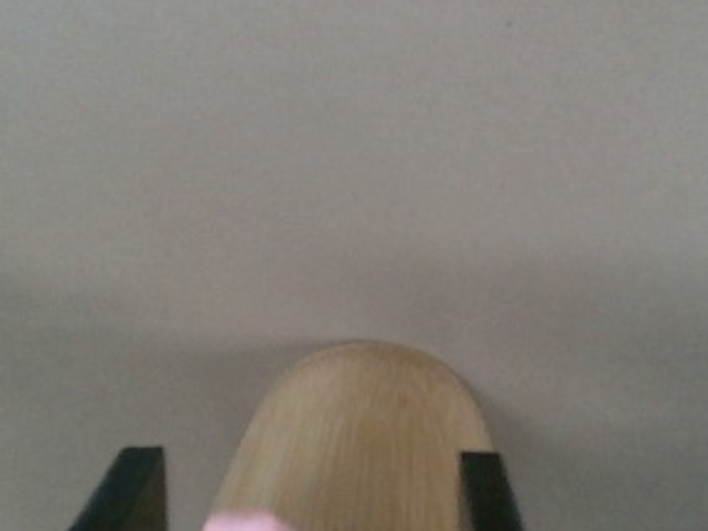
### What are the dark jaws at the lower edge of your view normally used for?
They are normally used for gripping and holding objects.

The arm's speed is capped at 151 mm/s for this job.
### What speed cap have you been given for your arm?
151 mm/s

### How much distance separates the camera from the point near (362, 424)?
Roughly 24.2 cm

### What's the camera's distance to pixel (537, 84)?
Roughly 28.9 cm

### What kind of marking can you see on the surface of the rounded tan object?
It has fine streaks like wood grain running along its length.

### Measure how far pixel (696, 365) and the point near (362, 424) are from each other.
Roughly 12.5 cm

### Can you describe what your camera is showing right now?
A light brown, wood-like object with a rounded end sits between two dark gripper jaws, with a bit of pink at the bottom edge and a plain greyish surface behind.

